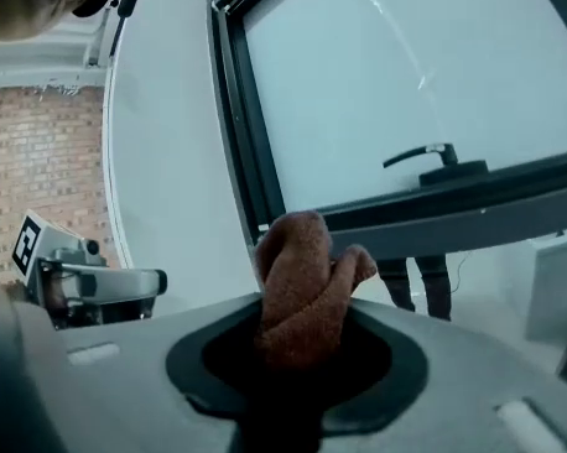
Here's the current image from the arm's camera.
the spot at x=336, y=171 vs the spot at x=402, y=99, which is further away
the spot at x=336, y=171

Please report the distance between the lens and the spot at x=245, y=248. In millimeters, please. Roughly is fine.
528 millimetres

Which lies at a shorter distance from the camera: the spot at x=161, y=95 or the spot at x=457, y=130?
the spot at x=457, y=130

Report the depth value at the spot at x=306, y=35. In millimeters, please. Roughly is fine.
339 millimetres

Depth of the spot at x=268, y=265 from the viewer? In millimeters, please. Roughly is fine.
110 millimetres

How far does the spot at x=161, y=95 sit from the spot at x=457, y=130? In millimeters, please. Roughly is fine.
660 millimetres

